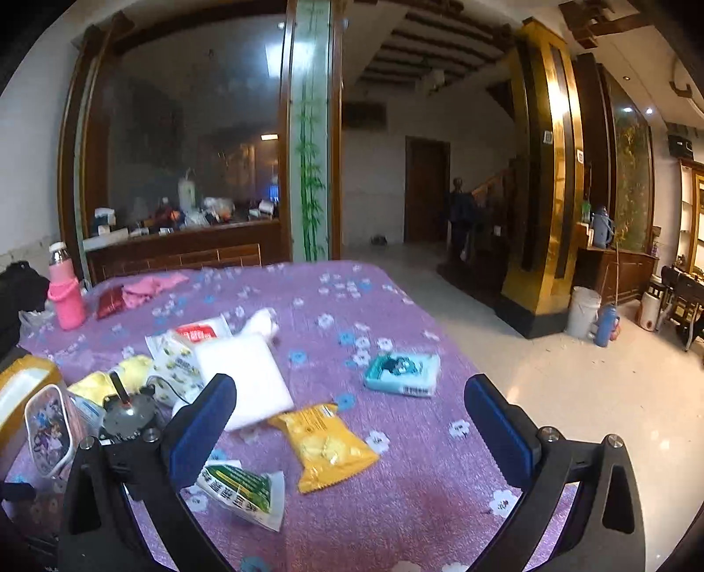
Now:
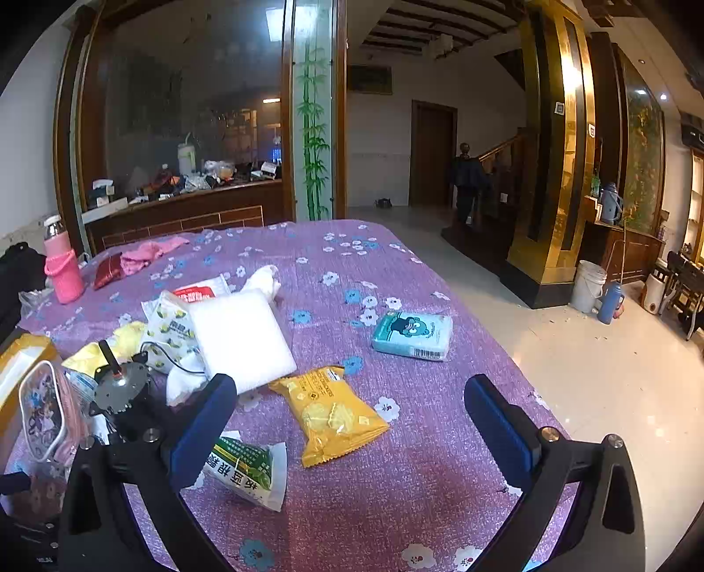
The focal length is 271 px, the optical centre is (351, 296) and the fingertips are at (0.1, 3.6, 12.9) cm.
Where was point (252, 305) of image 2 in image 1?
[253, 347]
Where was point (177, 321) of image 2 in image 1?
[183, 359]
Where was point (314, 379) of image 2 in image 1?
[310, 414]
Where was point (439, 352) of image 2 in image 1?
[427, 388]
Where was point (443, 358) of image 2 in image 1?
[431, 394]
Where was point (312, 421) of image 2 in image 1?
[308, 452]
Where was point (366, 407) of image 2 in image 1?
[358, 440]
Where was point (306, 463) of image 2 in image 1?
[302, 490]
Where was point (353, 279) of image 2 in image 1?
[347, 321]
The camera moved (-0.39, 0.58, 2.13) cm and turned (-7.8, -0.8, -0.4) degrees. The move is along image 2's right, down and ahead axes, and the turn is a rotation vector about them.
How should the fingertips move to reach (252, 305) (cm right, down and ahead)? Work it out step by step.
Match in image 1: (253, 347)
Lens distortion: small
Without the rotation = (253, 347) rotated by (7.8, 0.8, 0.4) degrees = (259, 309)
Disparity in x = 259 - 252 = 7 px, too small to triangulate
Estimated depth: about 21.4 cm
Right of the camera: about -8.1 cm
Down from the camera: about 0.8 cm
Offset = (right, down, depth) - fingertips = (-8.1, 0.8, 21.4) - (0.1, 3.6, 12.9) = (-8.2, -2.8, 8.5) cm
Between the fingers? no
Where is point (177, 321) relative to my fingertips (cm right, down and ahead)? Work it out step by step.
Match in image 1: (183, 359)
Lens distortion: too large to triangulate
Estimated depth: about 19.8 cm
Right of the camera: about -14.9 cm
Down from the camera: about 2.2 cm
Offset = (right, down, depth) - fingertips = (-14.9, 2.2, 19.8) - (0.1, 3.6, 12.9) = (-15.0, -1.4, 6.9) cm
Between the fingers? no
